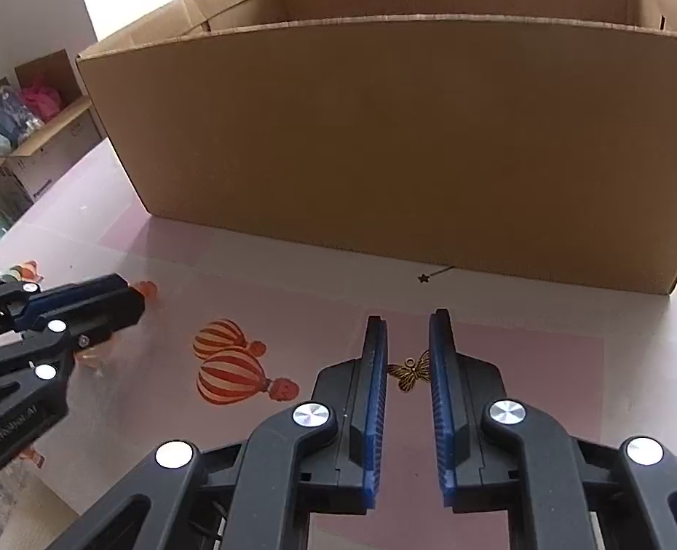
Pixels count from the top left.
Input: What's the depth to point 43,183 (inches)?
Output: It's about 37.1 inches away.
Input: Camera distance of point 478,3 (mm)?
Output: Close to 270 millimetres.
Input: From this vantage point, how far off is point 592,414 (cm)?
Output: Around 13.2 centimetres.
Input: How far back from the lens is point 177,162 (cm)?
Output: Somewhere near 21.4 centimetres.
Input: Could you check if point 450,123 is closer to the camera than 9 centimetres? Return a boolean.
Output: False
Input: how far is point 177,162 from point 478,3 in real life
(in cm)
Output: About 23.7 centimetres apart.
